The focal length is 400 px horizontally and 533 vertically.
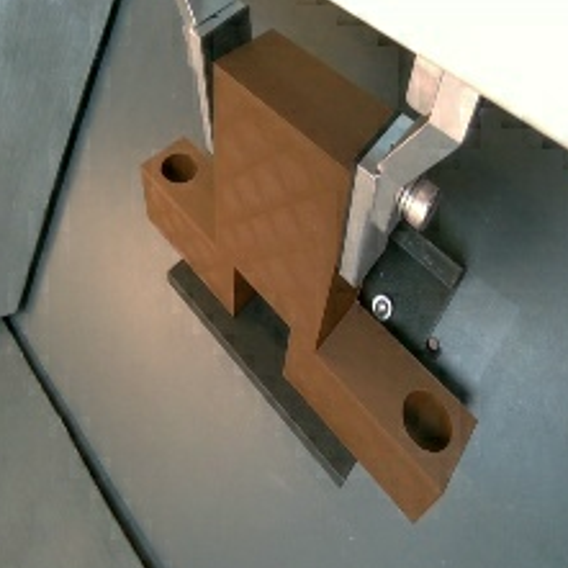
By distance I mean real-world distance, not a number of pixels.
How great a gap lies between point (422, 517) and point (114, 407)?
21.2 centimetres

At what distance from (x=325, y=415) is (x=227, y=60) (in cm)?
11.7

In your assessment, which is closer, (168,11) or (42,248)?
(168,11)

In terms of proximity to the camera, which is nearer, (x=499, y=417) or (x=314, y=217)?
(x=314, y=217)

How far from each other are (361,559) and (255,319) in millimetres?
107

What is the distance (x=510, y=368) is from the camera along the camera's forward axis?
0.587 feet

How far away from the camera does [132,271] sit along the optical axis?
27.8cm

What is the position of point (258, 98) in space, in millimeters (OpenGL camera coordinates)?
(-8, 44, -126)

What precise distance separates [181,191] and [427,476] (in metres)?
0.15

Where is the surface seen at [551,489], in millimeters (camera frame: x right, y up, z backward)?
(112, -65, -173)

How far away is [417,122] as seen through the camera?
0.337ft

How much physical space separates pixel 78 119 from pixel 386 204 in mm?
284

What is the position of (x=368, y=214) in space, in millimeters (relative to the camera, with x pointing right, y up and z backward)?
(24, 15, -113)

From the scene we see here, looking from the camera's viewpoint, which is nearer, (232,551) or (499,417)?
(499,417)

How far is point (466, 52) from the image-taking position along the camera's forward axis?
0.07 m

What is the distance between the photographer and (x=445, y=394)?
0.17 m

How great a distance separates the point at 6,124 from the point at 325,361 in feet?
0.90

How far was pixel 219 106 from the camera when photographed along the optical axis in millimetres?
140

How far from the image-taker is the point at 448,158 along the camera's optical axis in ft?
0.62

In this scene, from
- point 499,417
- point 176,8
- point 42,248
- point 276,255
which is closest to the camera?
point 276,255

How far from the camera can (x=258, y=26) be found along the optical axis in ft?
0.76

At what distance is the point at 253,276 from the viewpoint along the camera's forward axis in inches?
6.86

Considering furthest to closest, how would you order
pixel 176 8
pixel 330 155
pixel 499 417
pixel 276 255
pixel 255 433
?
pixel 176 8, pixel 255 433, pixel 499 417, pixel 276 255, pixel 330 155
